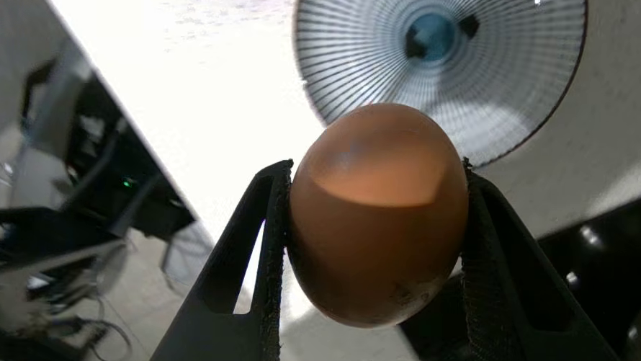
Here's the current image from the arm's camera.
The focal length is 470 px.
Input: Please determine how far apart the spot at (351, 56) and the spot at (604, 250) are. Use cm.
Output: 24.9cm
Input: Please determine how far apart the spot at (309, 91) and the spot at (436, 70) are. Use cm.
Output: 9.0cm
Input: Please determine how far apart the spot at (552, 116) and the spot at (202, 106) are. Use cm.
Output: 26.1cm
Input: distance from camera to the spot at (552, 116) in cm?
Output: 33.6cm
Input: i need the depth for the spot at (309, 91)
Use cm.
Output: 32.0cm
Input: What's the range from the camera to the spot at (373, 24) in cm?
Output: 32.3cm
